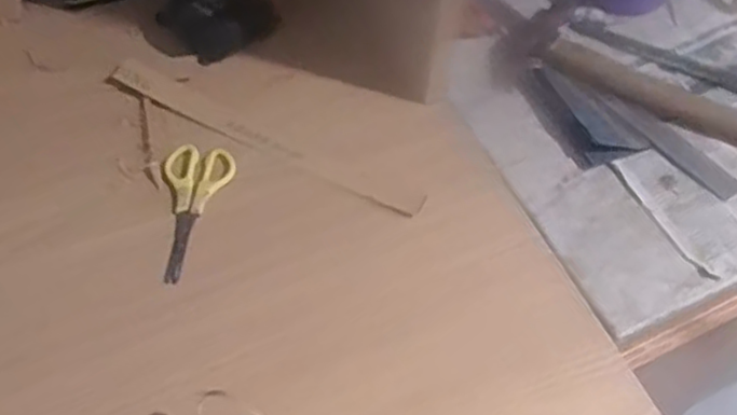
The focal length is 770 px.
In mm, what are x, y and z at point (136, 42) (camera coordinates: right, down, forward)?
(-218, -155, 721)

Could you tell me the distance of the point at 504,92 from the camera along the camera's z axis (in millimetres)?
708

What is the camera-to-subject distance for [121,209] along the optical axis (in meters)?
0.63

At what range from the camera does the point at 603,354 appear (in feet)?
1.86

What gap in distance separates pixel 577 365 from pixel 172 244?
32.5cm

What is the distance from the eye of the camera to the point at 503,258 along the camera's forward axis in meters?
0.61

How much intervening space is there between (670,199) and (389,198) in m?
0.23

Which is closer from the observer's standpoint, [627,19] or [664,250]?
[664,250]

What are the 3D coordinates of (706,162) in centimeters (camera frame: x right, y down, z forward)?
(29.0, -3.9, 66.0)

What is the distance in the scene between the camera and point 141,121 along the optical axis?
0.67 metres

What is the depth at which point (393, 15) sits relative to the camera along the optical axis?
70.8 centimetres

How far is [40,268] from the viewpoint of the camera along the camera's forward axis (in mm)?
599

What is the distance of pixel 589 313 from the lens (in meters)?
0.58

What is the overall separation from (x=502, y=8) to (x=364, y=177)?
26.0 centimetres

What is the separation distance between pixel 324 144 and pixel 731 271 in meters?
0.34

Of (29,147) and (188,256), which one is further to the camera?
(29,147)

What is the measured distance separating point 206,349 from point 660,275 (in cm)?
35.5

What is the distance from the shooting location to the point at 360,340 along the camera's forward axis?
1.903ft

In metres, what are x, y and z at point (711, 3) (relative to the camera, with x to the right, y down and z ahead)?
(0.340, -0.202, 0.762)

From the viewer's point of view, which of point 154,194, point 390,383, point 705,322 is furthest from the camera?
point 705,322

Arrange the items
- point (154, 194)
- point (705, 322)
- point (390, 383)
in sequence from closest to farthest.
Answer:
point (390, 383) < point (154, 194) < point (705, 322)

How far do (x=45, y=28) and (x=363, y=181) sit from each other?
13.79 inches

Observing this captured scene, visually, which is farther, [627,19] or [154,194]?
[627,19]
